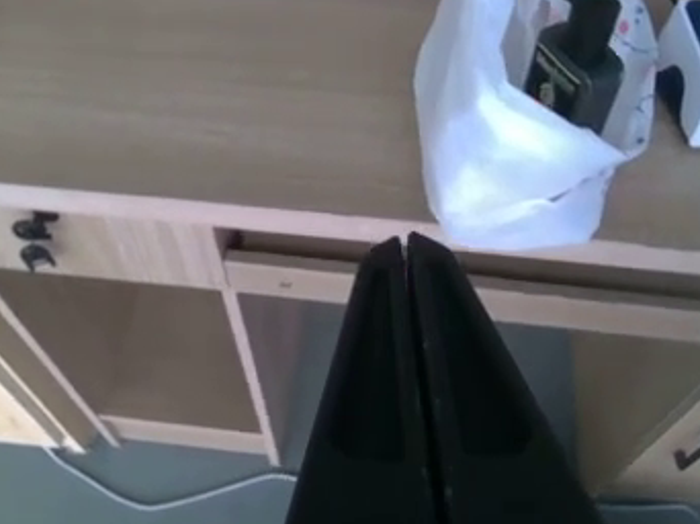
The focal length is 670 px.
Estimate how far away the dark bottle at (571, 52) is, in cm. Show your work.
True size ≈ 5.9 cm
Endpoints: (539, 41), (622, 70)
Size in the image = sqrt((622 - 539)^2 + (70 - 41)^2) = 88 px
Distance = focal length * true size / size in the image = 670 * 5.9 / 88 = 44.9 cm
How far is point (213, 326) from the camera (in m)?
1.14
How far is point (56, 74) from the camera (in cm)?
57.8
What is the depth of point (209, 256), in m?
0.59
